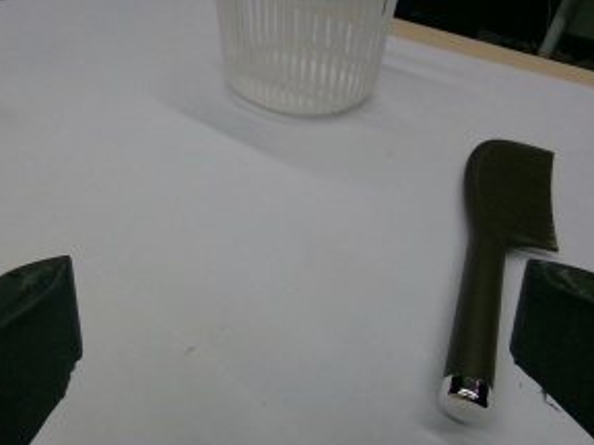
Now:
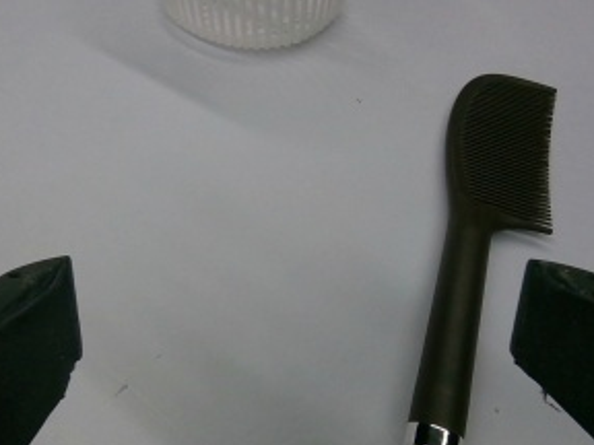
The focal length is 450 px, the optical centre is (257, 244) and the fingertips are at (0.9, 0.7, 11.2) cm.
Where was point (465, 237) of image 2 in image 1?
[484, 247]
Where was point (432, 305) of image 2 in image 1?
[458, 300]
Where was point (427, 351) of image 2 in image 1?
[456, 327]
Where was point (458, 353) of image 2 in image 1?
[483, 327]
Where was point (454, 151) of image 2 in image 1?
[472, 190]
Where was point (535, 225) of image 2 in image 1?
[543, 245]
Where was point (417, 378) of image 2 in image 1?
[448, 349]
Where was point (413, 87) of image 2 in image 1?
[434, 147]
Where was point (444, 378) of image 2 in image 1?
[473, 346]
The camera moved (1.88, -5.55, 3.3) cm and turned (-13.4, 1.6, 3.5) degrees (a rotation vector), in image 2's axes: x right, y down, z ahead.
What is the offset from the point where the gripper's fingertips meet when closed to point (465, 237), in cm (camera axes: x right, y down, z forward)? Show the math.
In image 1: (484, 247)
Lens distortion: small
Corrected for the turn = (484, 247) rotated by (13.4, -1.6, -3.5) degrees = (471, 127)
Disparity in y = 127 - 237 = -110 px
Pixels from centre = 127 - 244 = -117 px
Depth = (focal length * move down - pixels from centre * move ahead) / disparity = (450 * (-5.55) - (-117) * 3.3) / (-110) = (-2497.5 - (-386.1)) / (-110) = -2111.4 / (-110) = 19.2 cm
Right of the camera = (x - centre x) * depth / focal length = (465 - 257) * 19.2 / 450 = 8.9 cm
Down from the camera = (y - centre y) * depth / focal length = (237 - 244) * 19.2 / 450 = -0.3 cm
Offset = (right, down, depth) - fingertips = (8.9, -0.3, 19.2) - (0.9, 0.7, 11.2) = (8.0, -1.0, 8.0) cm
Between the fingers? no
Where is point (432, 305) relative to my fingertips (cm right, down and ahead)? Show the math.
In image 1: (458, 300)
Lens distortion: small
Corrected for the turn = (458, 300) rotated by (13.4, -1.6, -3.5) degrees = (443, 182)
Disparity in y = 182 - 305 = -123 px
Pixels from centre = 182 - 244 = -62 px
Depth = (focal length * move down - pixels from centre * move ahead) / disparity = (450 * (-5.55) - (-62) * 3.3) / (-123) = (-2497.5 - (-204.6)) / (-123) = -2292.9 / (-123) = 18.6 cm
Right of the camera = (x - centre x) * depth / focal length = (432 - 257) * 18.6 / 450 = 7.2 cm
Down from the camera = (y - centre y) * depth / focal length = (305 - 244) * 18.6 / 450 = 2.5 cm
Offset = (right, down, depth) - fingertips = (7.2, 2.5, 18.6) - (0.9, 0.7, 11.2) = (6.3, 1.8, 7.4) cm
Between the fingers? no
